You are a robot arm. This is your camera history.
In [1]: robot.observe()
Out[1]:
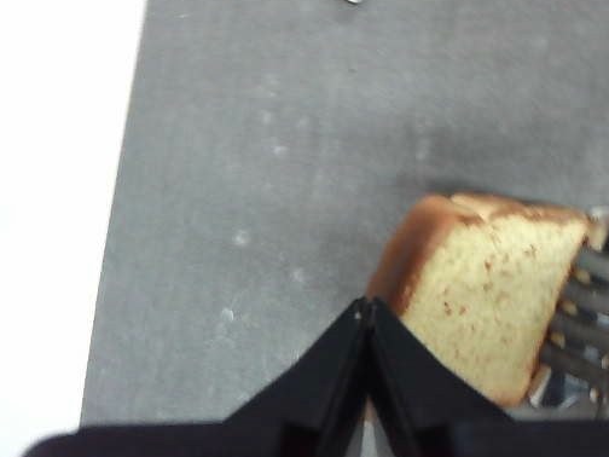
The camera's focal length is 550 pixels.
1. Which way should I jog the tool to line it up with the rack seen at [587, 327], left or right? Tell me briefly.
Right, judging by the image.
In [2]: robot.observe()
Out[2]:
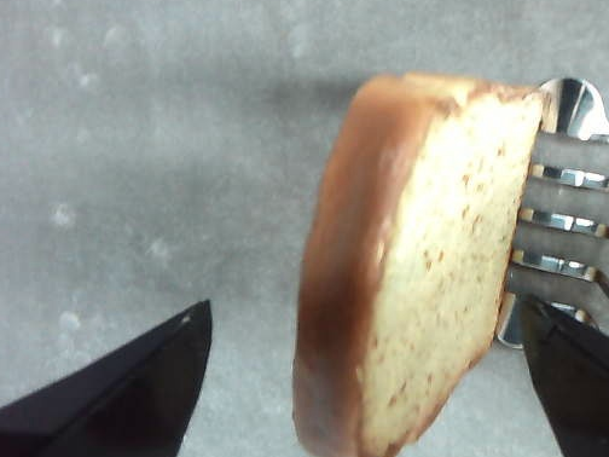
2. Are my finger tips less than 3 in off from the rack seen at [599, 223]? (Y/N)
N
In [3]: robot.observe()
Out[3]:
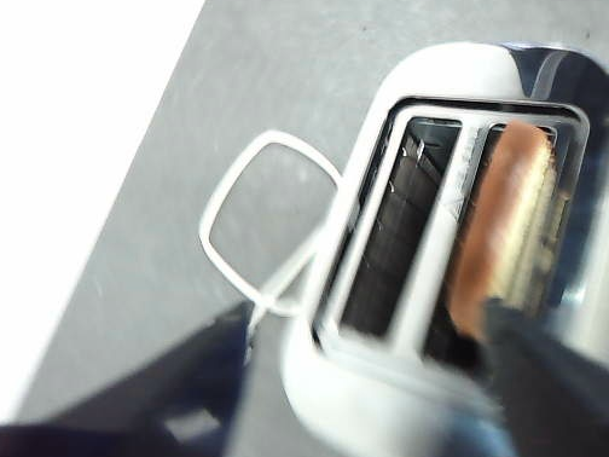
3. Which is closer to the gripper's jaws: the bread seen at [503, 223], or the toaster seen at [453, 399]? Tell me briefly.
closer: the toaster
